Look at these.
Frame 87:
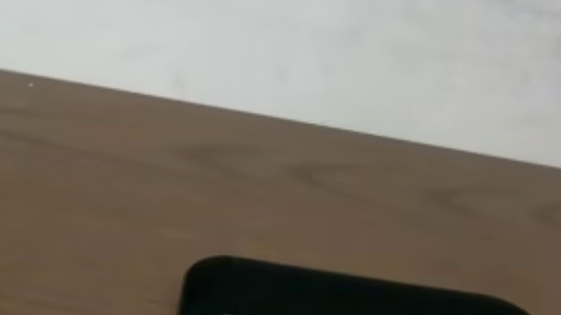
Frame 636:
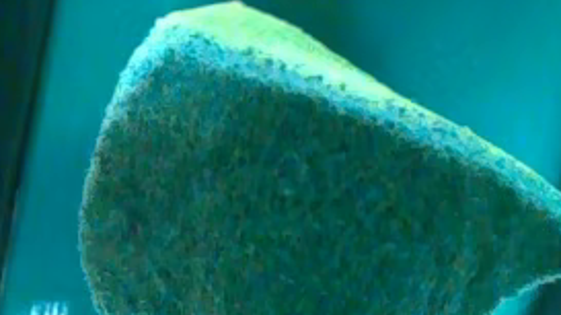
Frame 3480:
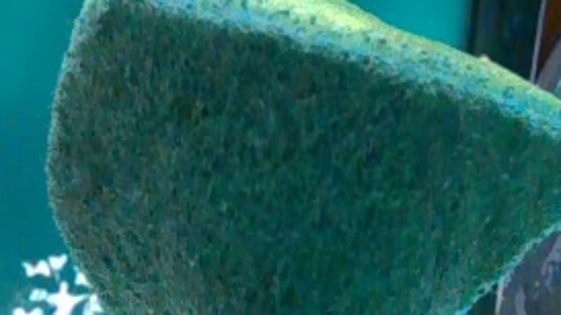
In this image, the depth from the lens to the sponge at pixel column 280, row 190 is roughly 7.6 centimeters.
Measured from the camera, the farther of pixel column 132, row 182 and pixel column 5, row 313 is pixel column 5, row 313.
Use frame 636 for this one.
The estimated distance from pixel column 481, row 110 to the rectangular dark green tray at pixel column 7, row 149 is 14.9 centimeters.
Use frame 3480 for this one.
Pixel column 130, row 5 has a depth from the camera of 8.0 centimeters.
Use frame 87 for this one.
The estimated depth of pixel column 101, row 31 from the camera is 58.1 centimeters.
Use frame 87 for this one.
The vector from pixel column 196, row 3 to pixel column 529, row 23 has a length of 28.3 centimeters.
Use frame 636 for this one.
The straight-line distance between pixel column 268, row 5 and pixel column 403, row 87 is 5.0 centimeters.
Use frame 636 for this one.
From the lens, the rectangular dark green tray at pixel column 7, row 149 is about 20.1 centimeters away.
